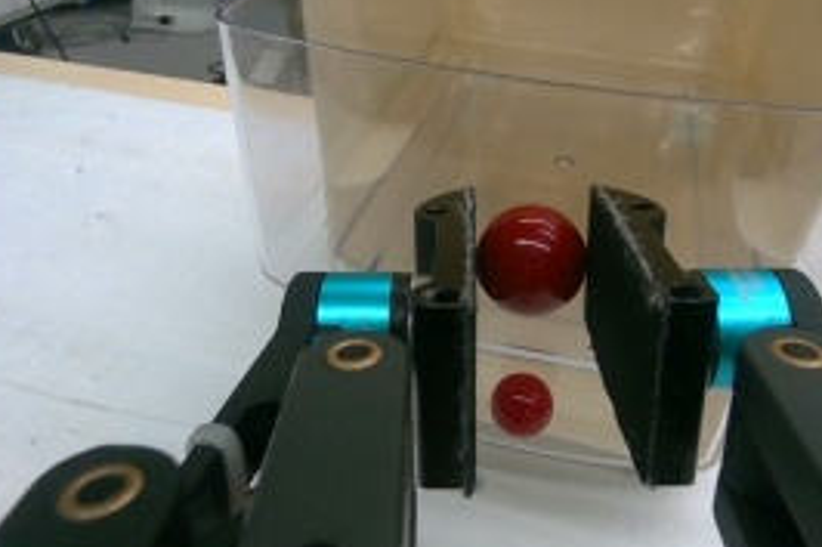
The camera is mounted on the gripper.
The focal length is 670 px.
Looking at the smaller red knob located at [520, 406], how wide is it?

1.6 cm

